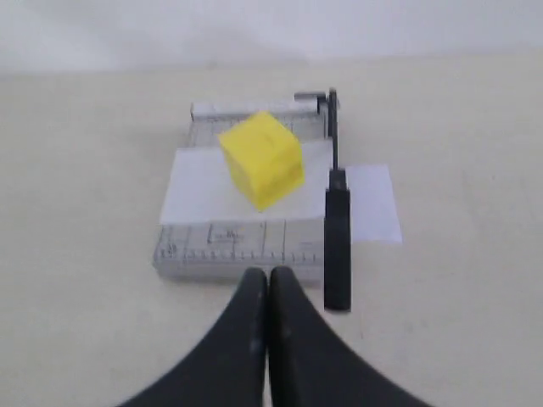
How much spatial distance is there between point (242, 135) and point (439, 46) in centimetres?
35.0

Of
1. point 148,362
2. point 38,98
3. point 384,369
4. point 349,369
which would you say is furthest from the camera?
point 38,98

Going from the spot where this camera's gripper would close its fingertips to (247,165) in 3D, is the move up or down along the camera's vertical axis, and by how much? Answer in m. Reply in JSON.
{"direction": "up", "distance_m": 0.052}

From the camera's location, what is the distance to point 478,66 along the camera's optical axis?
58.0 centimetres

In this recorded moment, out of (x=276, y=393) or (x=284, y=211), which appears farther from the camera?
(x=284, y=211)

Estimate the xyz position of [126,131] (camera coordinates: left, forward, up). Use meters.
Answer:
(0.208, 0.609, 0.081)

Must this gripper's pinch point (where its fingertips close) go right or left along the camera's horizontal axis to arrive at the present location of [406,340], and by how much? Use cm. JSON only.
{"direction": "right", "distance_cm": 12.2}

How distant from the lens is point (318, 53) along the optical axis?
24.78 inches

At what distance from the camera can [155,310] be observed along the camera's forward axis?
1.406 ft

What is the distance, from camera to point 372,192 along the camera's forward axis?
480mm

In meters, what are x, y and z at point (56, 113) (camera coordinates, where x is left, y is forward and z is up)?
(0.334, 0.660, 0.115)

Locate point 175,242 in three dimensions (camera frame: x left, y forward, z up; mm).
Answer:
(97, 430, -57)

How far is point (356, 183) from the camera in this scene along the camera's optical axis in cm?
49.1

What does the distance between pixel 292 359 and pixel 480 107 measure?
0.545 metres

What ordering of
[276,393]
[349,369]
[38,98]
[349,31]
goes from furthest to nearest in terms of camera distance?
[38,98]
[349,31]
[276,393]
[349,369]

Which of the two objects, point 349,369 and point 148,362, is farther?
point 148,362

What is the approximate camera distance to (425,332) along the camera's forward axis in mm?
377

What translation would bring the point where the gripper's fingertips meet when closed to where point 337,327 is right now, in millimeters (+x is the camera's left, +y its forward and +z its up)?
(-63, 270, -99)

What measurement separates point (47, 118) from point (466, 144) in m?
0.602

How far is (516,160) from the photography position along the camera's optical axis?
0.477m

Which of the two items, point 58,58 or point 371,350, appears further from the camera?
point 58,58

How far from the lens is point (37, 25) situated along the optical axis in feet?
2.151

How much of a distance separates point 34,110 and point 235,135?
1.405 ft

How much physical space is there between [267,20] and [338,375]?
1.941ft

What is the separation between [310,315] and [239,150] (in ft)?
1.078

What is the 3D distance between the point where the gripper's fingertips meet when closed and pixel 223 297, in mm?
321

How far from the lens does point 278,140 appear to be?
41.0cm
